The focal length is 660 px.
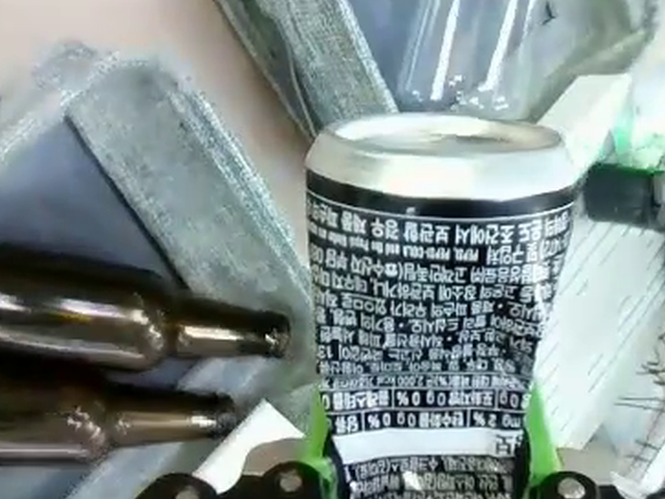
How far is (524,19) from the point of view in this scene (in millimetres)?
490

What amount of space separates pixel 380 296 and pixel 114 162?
258 millimetres

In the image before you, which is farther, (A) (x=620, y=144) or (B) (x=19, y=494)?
(A) (x=620, y=144)

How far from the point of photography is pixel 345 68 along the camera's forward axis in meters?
0.311

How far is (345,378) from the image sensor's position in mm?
113

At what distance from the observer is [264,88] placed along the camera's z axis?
0.386m

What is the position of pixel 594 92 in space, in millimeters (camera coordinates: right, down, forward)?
(190, -115, 449)

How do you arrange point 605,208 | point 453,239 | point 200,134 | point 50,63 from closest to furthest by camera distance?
point 453,239 < point 200,134 < point 50,63 < point 605,208

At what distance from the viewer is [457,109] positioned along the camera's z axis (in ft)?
1.529

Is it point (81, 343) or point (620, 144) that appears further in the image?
point (620, 144)

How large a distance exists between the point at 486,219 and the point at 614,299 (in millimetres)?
862

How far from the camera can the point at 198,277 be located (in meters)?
0.370

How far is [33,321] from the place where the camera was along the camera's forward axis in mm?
278

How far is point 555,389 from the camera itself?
83.4 centimetres

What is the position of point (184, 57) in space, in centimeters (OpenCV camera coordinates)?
(-8.4, -10.6, 35.5)

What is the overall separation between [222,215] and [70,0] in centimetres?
14.2

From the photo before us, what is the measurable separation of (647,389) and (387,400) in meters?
0.998

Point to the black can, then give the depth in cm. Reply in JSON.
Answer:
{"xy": [436, 274], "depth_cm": 10.2}
